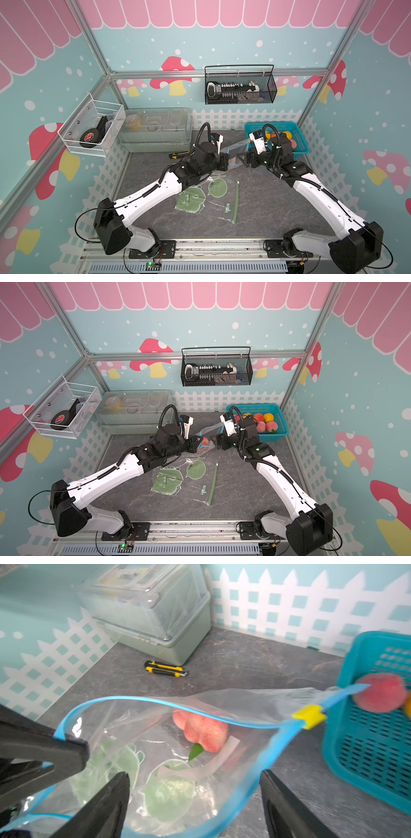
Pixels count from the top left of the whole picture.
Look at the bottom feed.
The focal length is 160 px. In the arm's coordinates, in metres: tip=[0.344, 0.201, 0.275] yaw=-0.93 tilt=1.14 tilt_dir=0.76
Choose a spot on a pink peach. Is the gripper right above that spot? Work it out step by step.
Pink peach: at (203, 733)
Where the gripper would land: (229, 815)
Error right in the picture: about -0.031 m
Error up in the picture: about 0.121 m
Picture right, in the arm's axes = (cos(yaw), sin(yaw)) = (cos(-0.93), sin(-0.93)) = (0.598, -0.802)
Picture up, in the arm's axes = (-sin(yaw), cos(yaw)) = (0.802, 0.598)
Move = error right * picture right + error up * picture up = -0.031 * (0.598, -0.802) + 0.121 * (0.802, 0.598) = (0.079, 0.097) m
New position = tip + move = (0.344, 0.201) + (0.079, 0.097) = (0.423, 0.298) m
Length of the move = sqrt(0.079^2 + 0.097^2) = 0.125 m
Lined up (within 0.02 m)? 0.125 >= 0.02, so no
